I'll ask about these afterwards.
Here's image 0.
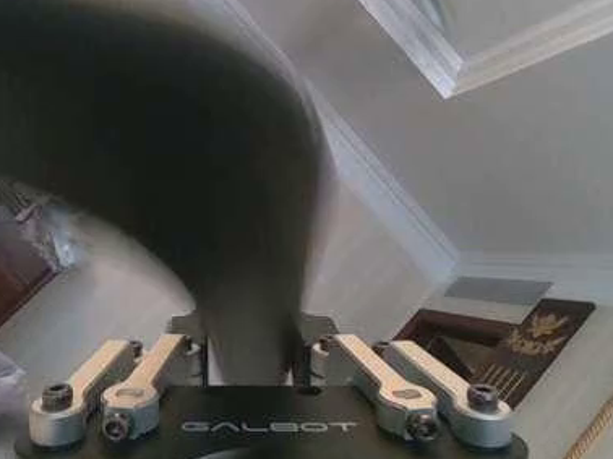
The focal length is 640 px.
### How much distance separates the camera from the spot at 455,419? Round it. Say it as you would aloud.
thirteen centimetres

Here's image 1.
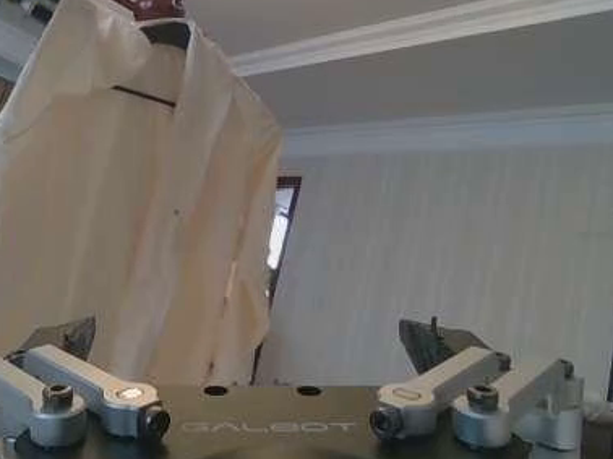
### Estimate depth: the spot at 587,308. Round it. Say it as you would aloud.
three hundred thirty-six centimetres

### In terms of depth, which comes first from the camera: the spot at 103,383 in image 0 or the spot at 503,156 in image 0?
the spot at 103,383 in image 0

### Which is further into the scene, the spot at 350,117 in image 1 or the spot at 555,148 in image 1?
the spot at 350,117 in image 1

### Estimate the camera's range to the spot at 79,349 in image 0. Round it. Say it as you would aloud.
three hundred three centimetres

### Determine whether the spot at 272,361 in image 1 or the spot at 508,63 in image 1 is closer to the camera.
the spot at 508,63 in image 1

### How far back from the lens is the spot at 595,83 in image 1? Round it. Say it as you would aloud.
three hundred thirty centimetres

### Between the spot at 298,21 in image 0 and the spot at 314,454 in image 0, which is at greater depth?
the spot at 298,21 in image 0

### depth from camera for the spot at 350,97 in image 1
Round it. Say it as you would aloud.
four hundred nine centimetres

